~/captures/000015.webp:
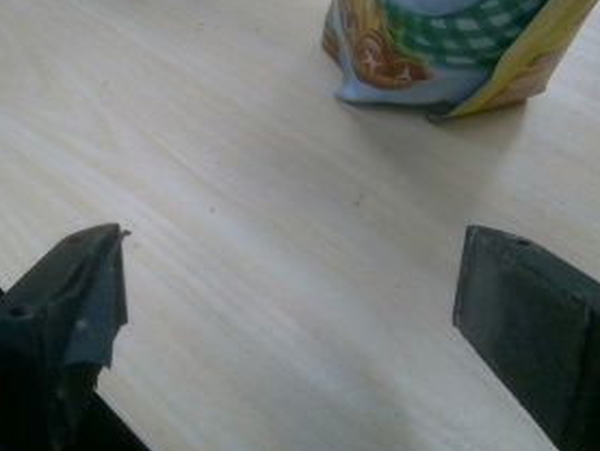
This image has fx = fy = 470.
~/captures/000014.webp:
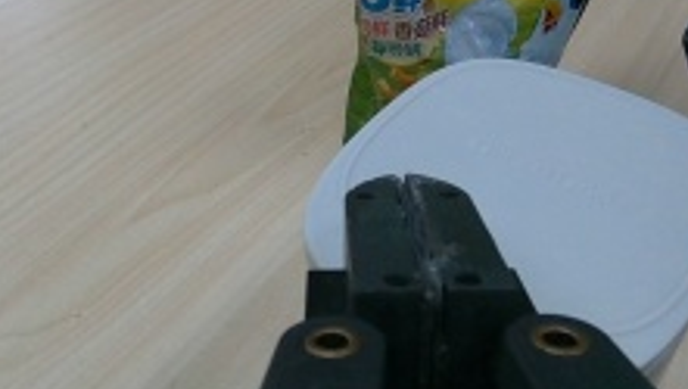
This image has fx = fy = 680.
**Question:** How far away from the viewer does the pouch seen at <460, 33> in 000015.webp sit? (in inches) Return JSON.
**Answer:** {"answer_in": 5.4}

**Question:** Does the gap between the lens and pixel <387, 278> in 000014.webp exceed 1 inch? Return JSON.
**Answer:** {"answer": true}

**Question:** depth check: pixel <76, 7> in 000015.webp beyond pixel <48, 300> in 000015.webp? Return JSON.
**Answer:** {"answer": true}

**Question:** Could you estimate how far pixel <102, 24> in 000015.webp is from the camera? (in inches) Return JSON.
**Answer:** {"answer_in": 8.4}

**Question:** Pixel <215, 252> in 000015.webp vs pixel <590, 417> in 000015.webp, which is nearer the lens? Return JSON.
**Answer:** {"answer": "pixel <590, 417> in 000015.webp"}

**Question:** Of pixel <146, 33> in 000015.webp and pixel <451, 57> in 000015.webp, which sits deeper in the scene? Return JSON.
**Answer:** {"answer": "pixel <146, 33> in 000015.webp"}

